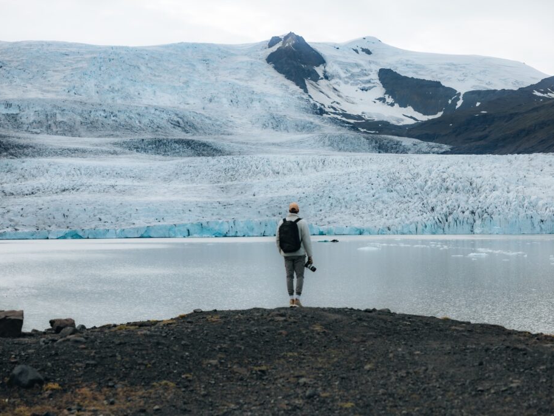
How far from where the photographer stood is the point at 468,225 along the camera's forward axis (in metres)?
33.2

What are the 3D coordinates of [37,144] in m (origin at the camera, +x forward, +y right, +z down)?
(58.01, -22.78, -6.07)

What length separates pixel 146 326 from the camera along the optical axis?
7.08 metres

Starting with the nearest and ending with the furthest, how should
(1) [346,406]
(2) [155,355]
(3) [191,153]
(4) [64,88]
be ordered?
(1) [346,406] < (2) [155,355] < (3) [191,153] < (4) [64,88]

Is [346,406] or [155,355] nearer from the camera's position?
[346,406]

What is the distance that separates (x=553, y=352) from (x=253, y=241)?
1135 inches

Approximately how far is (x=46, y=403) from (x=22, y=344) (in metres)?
1.44

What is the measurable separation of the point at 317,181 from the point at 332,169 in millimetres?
4780

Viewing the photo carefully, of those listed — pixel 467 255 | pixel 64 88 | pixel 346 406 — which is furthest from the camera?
pixel 64 88

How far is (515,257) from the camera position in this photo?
20275 millimetres

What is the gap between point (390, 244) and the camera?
28.9m

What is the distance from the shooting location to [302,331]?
6.53 m

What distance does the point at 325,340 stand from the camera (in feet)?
20.7

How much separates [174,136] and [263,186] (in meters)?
31.9

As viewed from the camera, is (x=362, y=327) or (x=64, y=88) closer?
(x=362, y=327)

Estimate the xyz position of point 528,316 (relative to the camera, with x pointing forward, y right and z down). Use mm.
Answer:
(9188, 3847, 1658)

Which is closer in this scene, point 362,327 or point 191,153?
point 362,327

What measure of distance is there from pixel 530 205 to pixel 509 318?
2614 centimetres

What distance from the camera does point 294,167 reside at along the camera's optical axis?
46.3m

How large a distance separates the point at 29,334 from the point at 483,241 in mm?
27184

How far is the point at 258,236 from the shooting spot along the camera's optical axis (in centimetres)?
3803

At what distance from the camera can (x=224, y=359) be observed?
5.70 m

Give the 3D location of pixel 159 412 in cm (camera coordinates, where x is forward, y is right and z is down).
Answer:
(450, -87, 151)
